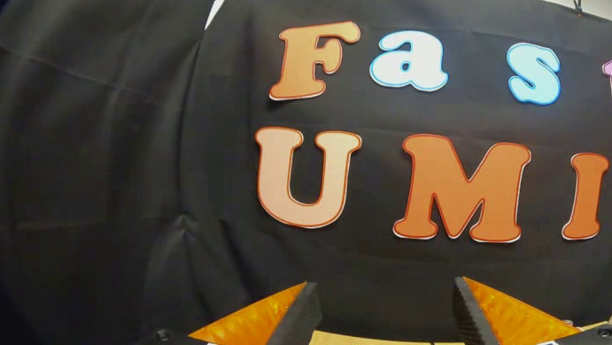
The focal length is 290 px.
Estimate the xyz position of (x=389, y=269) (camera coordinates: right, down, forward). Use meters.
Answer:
(0.214, 0.305, 0.713)

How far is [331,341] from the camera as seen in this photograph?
26.06 inches

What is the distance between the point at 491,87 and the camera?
0.626 meters

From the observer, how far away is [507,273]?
58.2cm

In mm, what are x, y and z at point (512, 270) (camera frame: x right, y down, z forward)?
(536, 321, 577)

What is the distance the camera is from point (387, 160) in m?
0.720

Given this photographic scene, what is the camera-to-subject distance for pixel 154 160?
0.760 m

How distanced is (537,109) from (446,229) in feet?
1.516

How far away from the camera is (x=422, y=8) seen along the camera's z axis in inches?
28.84

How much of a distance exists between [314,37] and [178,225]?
2.642 ft

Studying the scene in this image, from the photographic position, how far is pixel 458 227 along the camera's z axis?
2.108ft

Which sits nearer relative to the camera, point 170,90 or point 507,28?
point 507,28

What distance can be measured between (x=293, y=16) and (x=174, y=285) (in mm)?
1097

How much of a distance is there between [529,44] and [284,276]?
1126 millimetres

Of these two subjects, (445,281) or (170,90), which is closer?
(445,281)

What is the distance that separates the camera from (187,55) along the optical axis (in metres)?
0.923

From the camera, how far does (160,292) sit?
2.293ft

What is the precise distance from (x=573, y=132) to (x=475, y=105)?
31.7cm

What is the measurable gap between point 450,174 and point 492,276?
0.354 metres

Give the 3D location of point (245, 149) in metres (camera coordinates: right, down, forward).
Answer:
(-0.197, -0.080, 0.898)

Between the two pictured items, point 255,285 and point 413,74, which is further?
point 255,285
